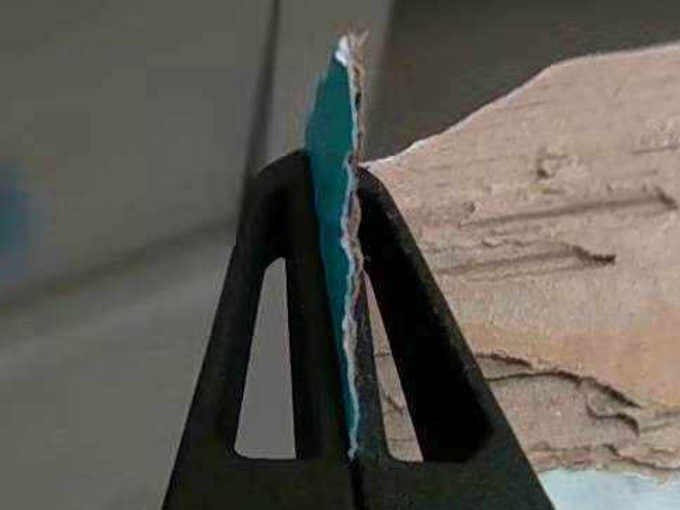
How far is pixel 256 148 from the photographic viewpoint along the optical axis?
0.416 metres

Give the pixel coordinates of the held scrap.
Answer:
[659, 269]

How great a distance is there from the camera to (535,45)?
2.496 feet

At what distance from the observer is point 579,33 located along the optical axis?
2.542 ft

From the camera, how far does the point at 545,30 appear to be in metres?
0.772

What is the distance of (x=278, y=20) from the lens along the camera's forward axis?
34.1 cm
